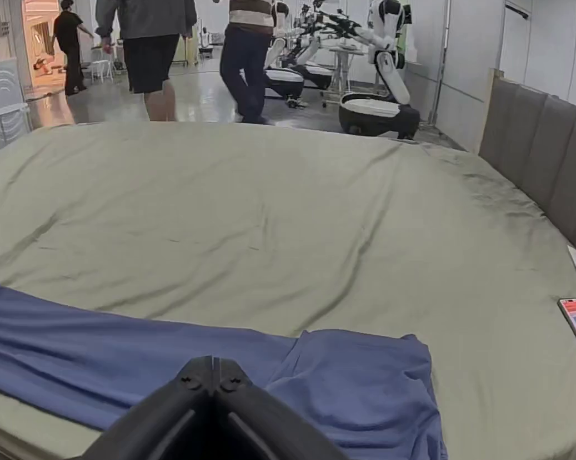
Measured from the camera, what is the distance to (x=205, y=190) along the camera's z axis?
67.0cm

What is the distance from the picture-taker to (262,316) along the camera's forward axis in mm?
401

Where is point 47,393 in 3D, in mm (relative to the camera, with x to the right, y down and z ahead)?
(-236, 175, 230)

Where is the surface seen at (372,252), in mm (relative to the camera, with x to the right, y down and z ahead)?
(150, 38, 554)

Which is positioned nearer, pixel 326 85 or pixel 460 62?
pixel 460 62

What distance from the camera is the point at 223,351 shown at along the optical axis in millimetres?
317

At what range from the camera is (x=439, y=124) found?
10.739 ft

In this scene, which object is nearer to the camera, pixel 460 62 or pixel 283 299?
pixel 283 299

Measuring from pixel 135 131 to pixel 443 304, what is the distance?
3.475 feet

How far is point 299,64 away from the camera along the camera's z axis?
4791 mm

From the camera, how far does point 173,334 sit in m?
0.325

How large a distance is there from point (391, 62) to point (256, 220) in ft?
8.308

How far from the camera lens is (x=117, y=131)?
99.9 cm

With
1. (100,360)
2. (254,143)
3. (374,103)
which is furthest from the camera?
(374,103)

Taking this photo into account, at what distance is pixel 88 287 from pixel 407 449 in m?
0.447

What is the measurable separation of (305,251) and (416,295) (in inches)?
7.67

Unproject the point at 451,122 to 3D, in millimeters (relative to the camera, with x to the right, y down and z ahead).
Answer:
(1781, -1094, 3011)

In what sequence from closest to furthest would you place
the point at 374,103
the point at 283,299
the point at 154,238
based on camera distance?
the point at 283,299, the point at 154,238, the point at 374,103

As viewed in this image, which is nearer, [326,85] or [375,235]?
[375,235]

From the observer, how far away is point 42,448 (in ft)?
0.640

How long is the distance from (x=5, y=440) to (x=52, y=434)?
7.7cm

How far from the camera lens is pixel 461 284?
0.510 metres

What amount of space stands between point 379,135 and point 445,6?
1861mm
